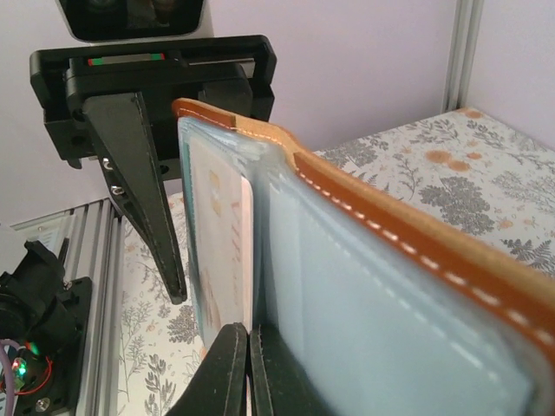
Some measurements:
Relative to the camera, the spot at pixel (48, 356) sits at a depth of 42.9 centimetres.
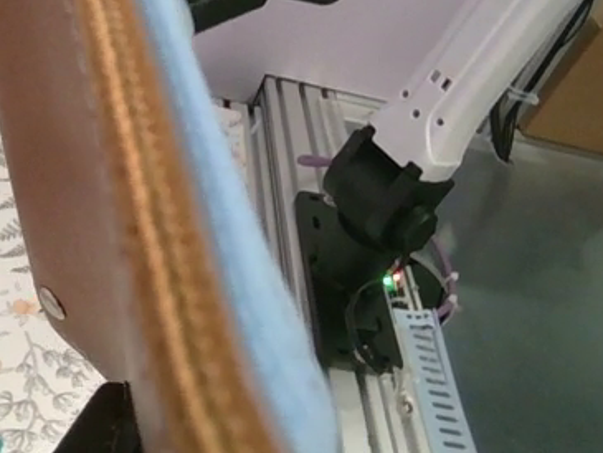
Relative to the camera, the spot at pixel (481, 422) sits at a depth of 60.9 centimetres.
